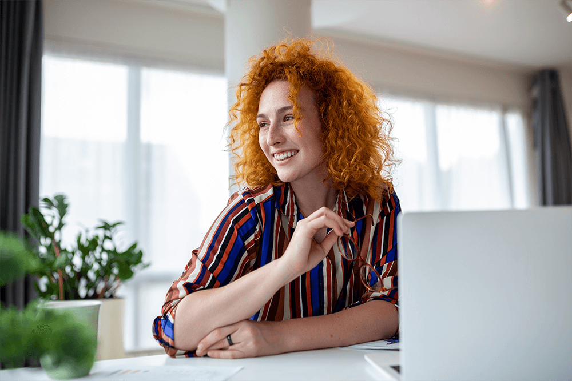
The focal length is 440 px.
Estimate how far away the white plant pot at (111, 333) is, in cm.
220.9
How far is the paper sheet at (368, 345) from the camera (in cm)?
94.1
